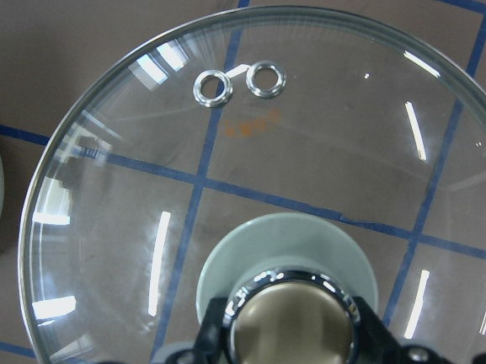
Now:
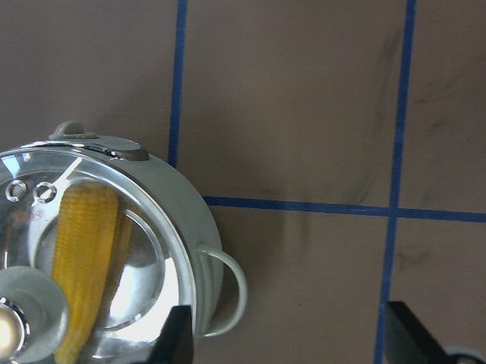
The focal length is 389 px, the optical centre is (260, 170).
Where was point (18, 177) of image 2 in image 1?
out of view
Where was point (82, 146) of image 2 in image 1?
out of view
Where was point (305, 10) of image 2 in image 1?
out of view
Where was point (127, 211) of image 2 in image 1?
out of view
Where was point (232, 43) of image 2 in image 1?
out of view
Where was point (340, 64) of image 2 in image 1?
[170, 14]
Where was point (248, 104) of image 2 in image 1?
[64, 35]
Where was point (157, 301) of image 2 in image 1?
out of view
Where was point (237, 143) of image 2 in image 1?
[47, 76]
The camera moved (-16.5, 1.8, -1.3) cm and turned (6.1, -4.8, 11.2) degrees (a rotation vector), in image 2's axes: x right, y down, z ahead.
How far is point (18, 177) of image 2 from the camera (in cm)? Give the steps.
Match in image 1: out of view, so can't triangulate
Depth ≈ 30.9 cm
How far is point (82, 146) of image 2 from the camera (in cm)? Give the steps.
Match in image 1: out of view, so can't triangulate
Depth ≈ 31.4 cm
